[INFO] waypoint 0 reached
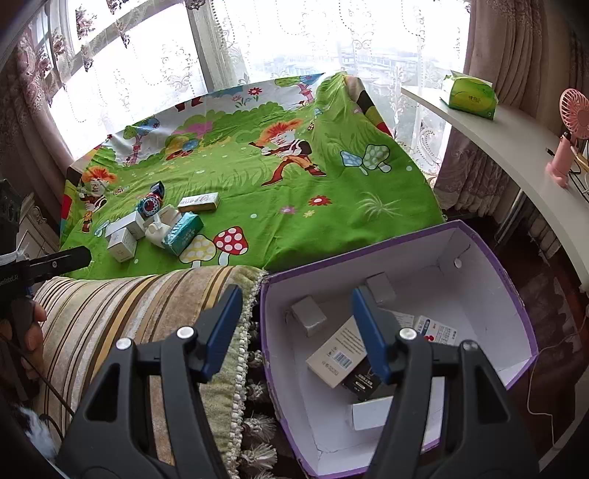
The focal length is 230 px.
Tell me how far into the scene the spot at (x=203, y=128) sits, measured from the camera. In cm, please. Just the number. 61.7
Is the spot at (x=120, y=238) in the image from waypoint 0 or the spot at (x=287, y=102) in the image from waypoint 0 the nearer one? spot at (x=120, y=238) in the image from waypoint 0
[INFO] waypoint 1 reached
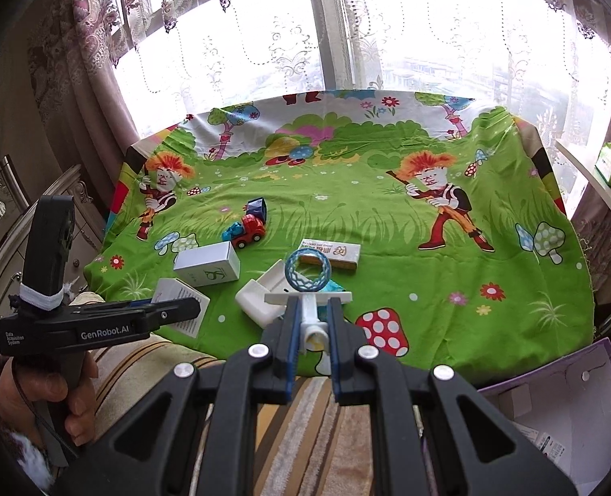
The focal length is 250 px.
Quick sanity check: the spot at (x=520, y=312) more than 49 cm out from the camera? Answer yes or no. no
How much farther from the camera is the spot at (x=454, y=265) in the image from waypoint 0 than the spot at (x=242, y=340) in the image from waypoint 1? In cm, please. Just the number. 5.0
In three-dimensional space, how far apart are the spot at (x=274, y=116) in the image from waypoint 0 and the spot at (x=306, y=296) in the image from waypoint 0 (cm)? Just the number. 49.6
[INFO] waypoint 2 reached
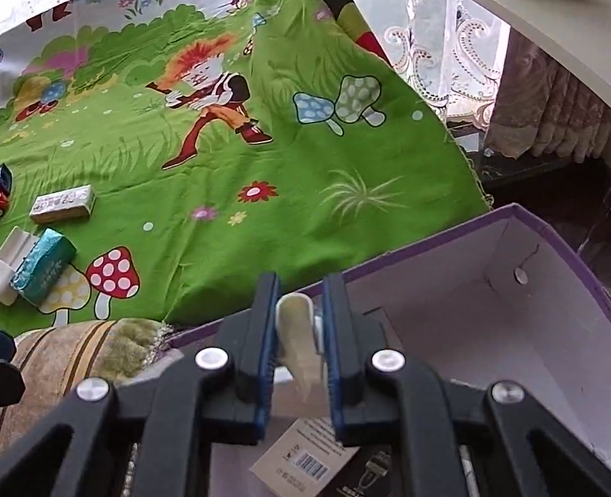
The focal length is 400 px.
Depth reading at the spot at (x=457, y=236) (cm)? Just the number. 29.1
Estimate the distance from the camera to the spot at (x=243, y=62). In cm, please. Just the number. 47.2
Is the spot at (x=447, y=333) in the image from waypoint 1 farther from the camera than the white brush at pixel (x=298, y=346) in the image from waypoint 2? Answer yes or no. yes
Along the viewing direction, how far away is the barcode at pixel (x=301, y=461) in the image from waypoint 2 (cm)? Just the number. 26.4
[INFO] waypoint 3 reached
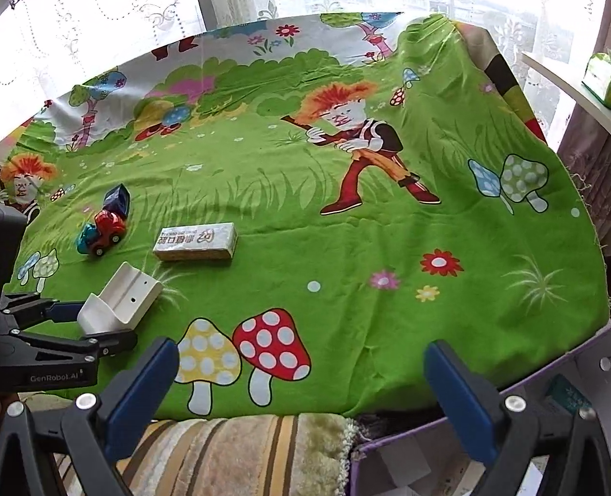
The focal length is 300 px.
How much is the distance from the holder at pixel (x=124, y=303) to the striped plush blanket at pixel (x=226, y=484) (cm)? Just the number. 18.5
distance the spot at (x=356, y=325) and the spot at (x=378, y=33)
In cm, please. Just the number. 52.2
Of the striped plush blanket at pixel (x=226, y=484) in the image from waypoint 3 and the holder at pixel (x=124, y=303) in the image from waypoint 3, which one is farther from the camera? holder
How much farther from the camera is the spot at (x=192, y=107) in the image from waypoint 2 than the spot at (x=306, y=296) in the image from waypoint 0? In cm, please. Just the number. 14.3
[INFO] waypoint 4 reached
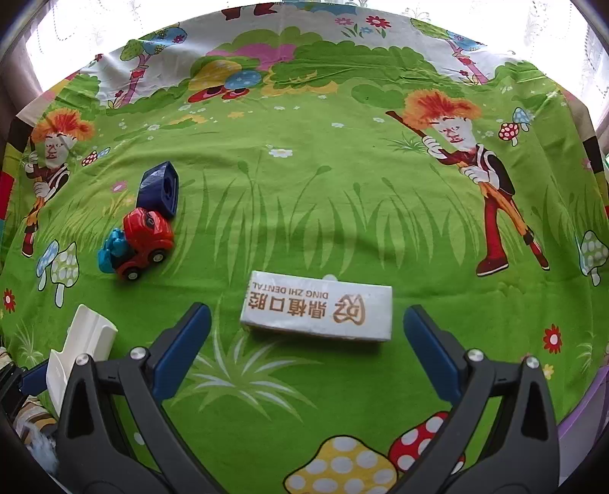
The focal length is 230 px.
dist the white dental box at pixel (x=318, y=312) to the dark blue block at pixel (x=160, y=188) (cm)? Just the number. 14.5
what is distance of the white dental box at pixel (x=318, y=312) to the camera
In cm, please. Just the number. 11.5
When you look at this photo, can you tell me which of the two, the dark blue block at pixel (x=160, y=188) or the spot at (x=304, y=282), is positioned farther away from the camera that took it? dark blue block at pixel (x=160, y=188)
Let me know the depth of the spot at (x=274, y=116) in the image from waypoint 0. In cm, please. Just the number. 58.1
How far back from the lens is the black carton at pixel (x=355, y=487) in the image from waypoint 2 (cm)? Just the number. 25.4
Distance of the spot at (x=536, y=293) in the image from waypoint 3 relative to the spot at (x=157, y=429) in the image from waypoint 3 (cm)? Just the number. 29.0
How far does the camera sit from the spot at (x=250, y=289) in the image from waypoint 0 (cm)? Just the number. 24.0
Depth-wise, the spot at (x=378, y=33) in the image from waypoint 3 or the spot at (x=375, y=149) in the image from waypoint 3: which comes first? spot at (x=375, y=149) in the image from waypoint 3
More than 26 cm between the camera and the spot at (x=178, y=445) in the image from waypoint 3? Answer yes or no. no
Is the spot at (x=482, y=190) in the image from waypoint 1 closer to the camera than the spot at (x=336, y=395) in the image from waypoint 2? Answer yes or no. no
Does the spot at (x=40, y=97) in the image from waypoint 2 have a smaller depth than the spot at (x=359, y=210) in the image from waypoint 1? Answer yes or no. no
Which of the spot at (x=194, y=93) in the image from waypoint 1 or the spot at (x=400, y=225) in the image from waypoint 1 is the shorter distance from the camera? spot at (x=400, y=225) in the image from waypoint 1
